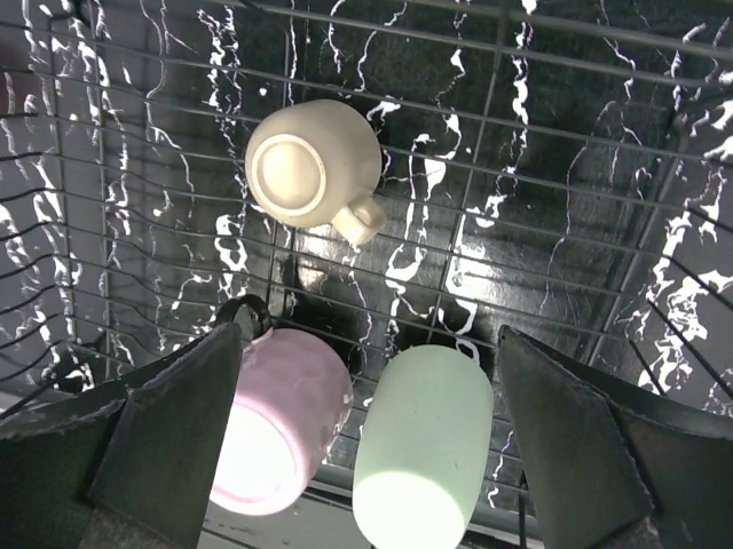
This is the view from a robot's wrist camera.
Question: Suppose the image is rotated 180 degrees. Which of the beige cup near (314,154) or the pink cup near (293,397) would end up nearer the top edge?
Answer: the pink cup

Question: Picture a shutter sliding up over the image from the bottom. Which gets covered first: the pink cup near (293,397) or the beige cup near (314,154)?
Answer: the pink cup

